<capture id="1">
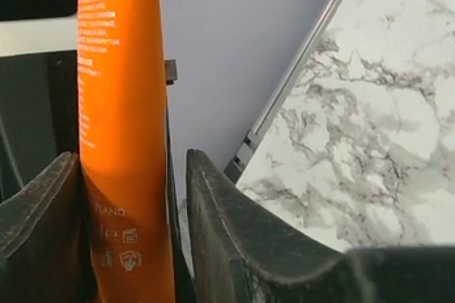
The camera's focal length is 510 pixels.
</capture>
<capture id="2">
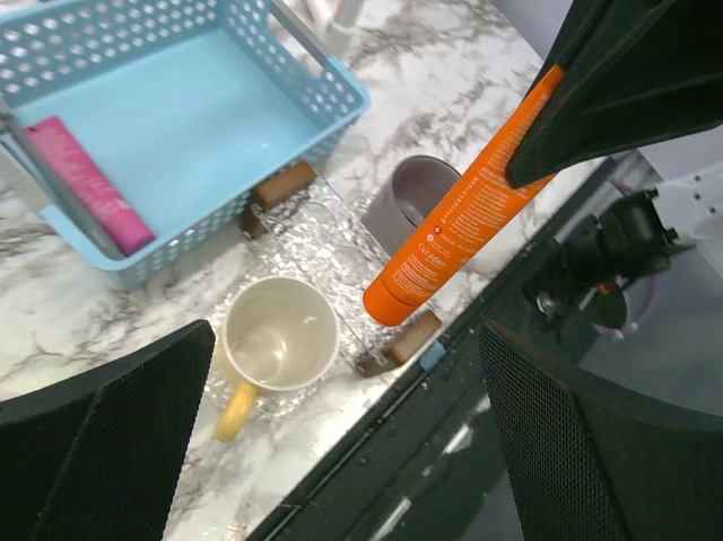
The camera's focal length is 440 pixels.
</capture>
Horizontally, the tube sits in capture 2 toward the right.
